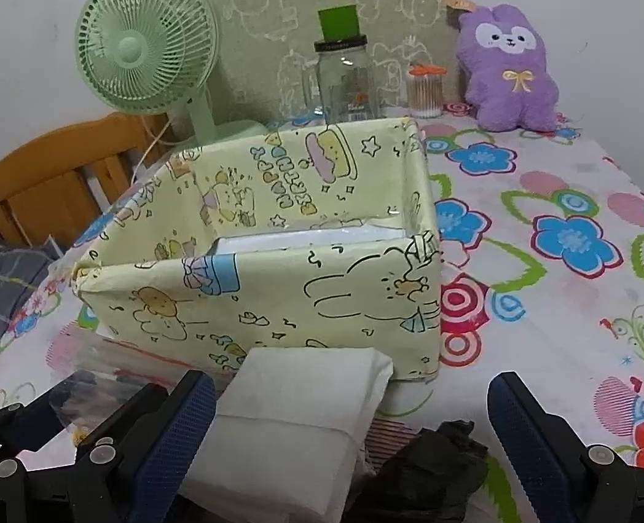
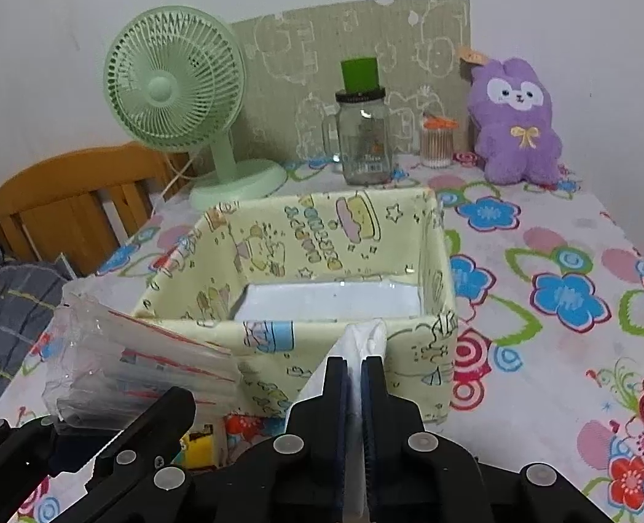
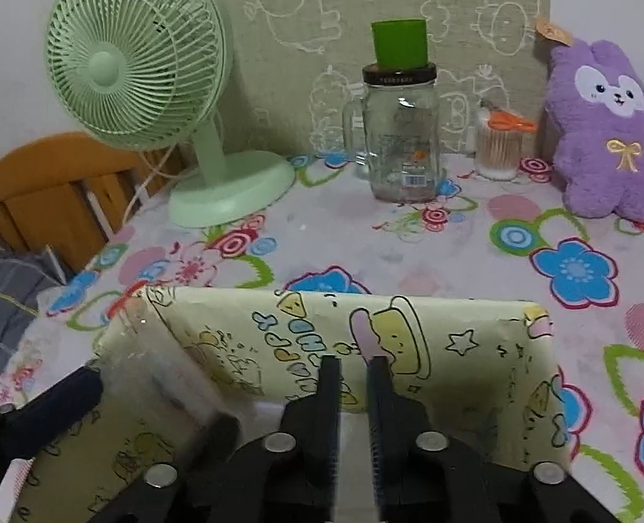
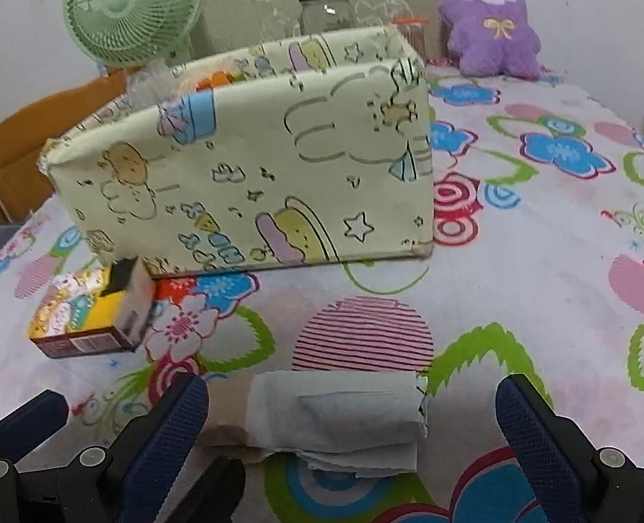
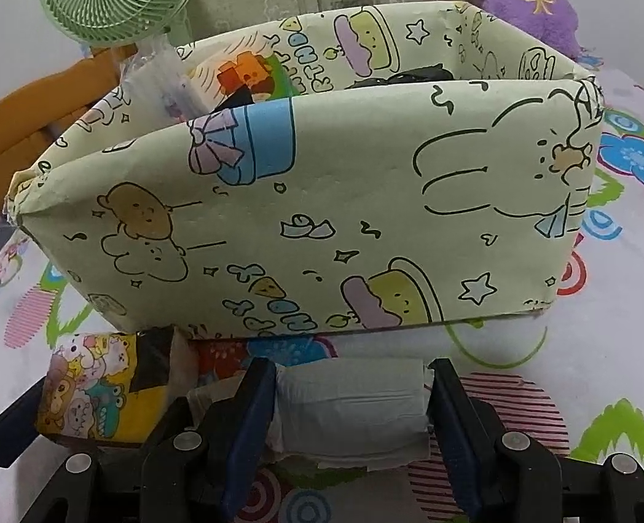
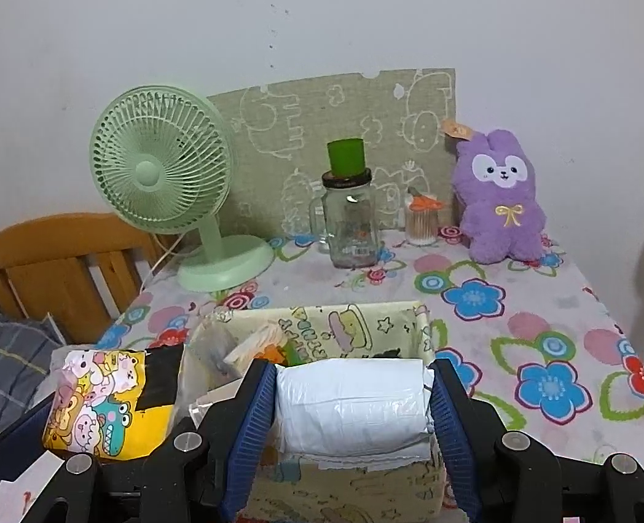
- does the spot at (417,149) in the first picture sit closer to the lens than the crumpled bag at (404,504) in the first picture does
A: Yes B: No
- B: No
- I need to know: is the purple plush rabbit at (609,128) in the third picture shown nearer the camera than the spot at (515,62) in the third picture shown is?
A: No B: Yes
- B: Yes
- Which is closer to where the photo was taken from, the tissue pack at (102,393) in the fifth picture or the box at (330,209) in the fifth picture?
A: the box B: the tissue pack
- A: the box
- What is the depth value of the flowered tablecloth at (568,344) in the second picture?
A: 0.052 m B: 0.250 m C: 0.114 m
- B: 0.250 m
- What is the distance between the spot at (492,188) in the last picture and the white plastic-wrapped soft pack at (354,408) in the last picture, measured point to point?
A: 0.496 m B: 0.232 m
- A: 0.496 m
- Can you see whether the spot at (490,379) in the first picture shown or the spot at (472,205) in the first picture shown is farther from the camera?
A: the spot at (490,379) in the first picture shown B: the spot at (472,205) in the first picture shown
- B: the spot at (472,205) in the first picture shown
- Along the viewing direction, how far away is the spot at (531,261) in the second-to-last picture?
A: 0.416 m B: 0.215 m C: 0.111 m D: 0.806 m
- C: 0.111 m
